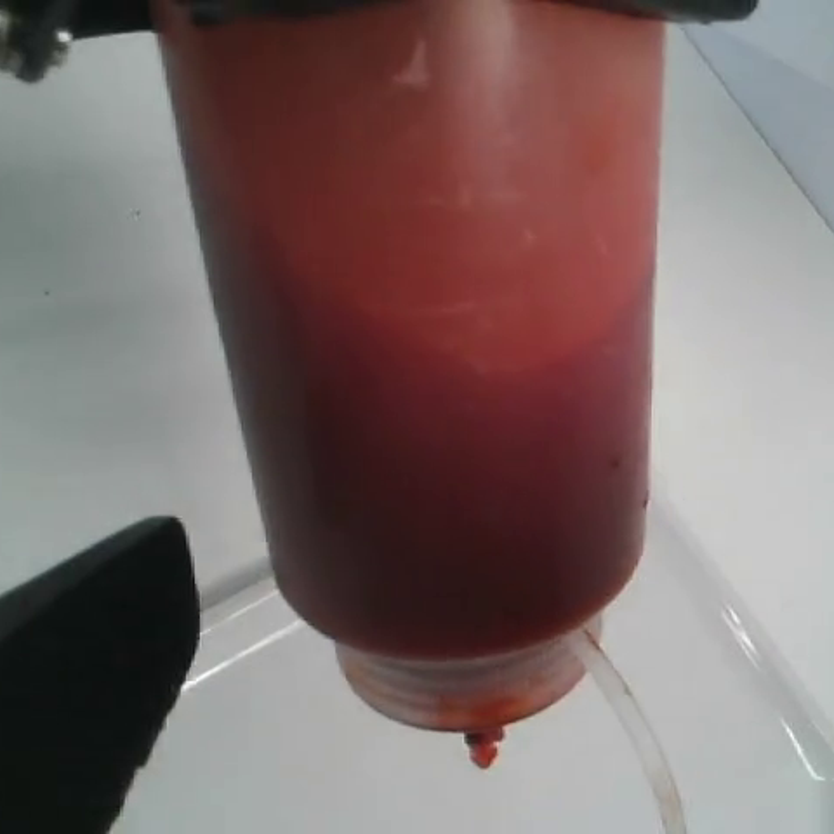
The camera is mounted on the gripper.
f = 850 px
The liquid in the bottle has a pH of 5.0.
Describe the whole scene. A translucent plastic bottle holding dark red liquid is held upside down by a black clamp or gripper above a clear, shallow tray. A thin clear tube extends down from near the bottle's neck, and a bit of red material hangs from its opening. The surface behind is pale and mostly bare.
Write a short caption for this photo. Upside-down bottle of dark red liquid
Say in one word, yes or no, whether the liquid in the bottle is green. No
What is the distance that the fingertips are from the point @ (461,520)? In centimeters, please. It's 3.1 cm.
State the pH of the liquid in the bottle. pH 5.0
